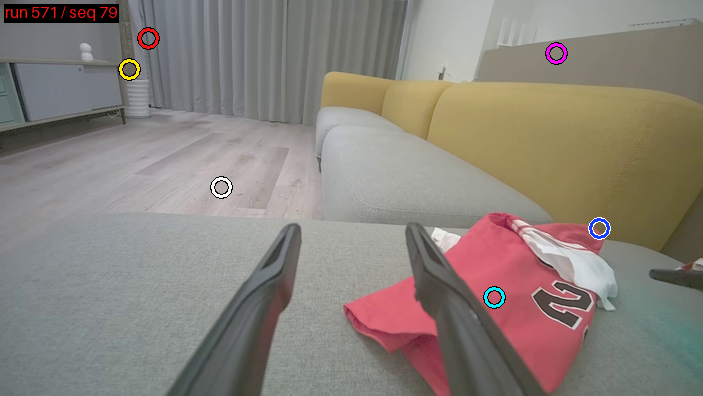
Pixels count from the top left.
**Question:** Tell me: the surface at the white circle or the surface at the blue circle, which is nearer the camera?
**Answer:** surface at the blue circle

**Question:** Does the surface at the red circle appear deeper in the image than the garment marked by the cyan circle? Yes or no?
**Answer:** Yes

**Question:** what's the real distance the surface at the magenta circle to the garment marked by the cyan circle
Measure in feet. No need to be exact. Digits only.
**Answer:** 4

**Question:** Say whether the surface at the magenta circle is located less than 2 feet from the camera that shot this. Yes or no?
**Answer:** No

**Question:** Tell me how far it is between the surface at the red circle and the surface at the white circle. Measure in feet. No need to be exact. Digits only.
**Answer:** 9

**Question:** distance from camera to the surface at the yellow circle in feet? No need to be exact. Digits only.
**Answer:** 8

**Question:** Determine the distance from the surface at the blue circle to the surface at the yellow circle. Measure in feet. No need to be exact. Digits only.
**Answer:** 11

